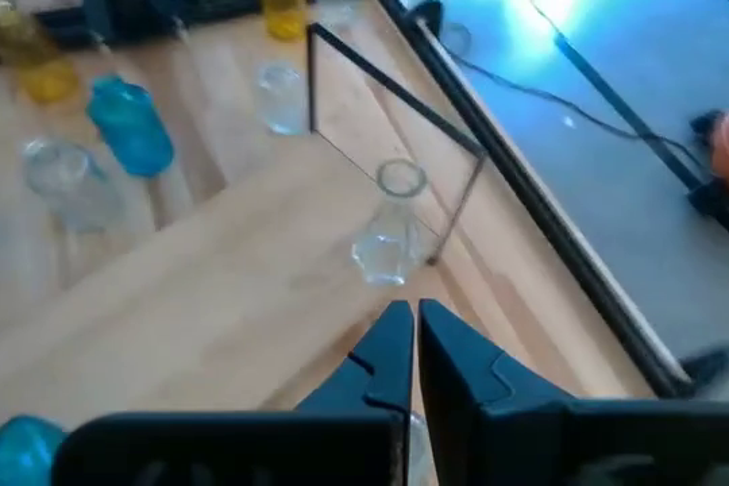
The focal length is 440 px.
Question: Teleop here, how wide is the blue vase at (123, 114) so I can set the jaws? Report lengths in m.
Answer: 0.060 m

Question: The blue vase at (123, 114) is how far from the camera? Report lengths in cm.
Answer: 44.7 cm

